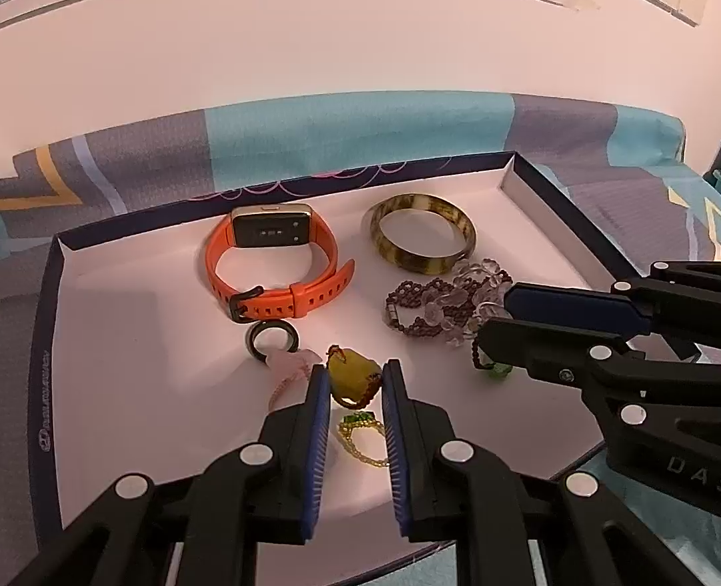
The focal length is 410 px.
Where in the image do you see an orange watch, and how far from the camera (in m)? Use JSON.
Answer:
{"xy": [275, 259], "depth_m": 0.213}

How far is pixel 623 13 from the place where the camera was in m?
0.287

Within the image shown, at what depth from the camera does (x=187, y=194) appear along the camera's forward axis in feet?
0.858

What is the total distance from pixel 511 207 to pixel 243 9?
224 millimetres

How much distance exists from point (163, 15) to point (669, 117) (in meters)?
0.608

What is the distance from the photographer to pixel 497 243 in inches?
9.50

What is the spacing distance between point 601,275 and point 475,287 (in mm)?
94

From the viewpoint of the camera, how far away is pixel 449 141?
1.020 ft

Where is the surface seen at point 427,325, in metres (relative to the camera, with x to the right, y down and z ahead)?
(0.031, 0.015, 0.190)

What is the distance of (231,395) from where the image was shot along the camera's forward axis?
0.161m

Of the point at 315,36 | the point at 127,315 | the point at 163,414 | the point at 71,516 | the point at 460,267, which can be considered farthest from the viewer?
the point at 315,36

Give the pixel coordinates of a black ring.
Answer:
[271, 337]

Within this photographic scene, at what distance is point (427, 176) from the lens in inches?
9.73

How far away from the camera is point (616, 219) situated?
0.279 m

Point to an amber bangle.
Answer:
(420,234)

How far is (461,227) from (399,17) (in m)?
0.159

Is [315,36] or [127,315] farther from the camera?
[315,36]

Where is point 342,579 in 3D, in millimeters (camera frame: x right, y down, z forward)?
(-5, 84, 99)

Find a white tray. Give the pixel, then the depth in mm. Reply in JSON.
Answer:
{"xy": [136, 347], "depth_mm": 167}

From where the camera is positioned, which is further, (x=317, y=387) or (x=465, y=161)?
(x=465, y=161)

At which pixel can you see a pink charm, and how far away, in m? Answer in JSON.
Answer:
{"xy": [294, 366], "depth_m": 0.164}

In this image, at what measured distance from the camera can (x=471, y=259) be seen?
229 mm

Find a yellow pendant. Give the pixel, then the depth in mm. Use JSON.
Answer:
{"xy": [352, 373], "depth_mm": 124}
